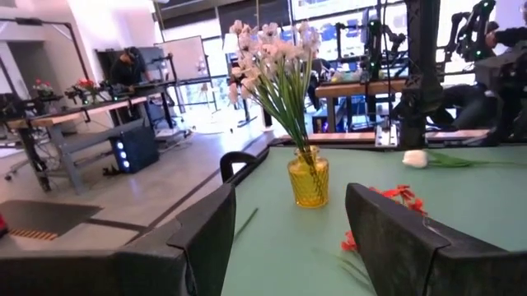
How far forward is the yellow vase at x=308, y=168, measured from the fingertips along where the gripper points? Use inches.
12.8 in forward.
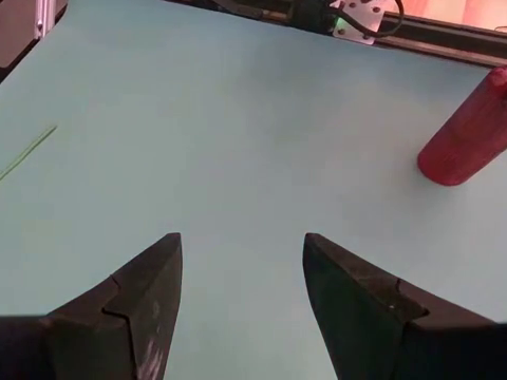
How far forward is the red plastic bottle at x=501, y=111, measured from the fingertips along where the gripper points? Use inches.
6.6 in forward.
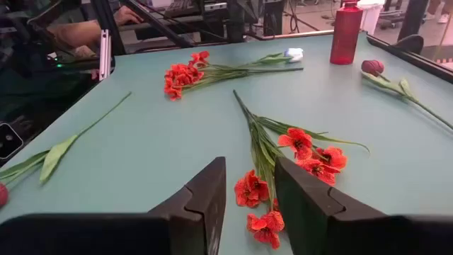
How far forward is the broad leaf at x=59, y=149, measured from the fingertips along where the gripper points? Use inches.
8.6 in forward.
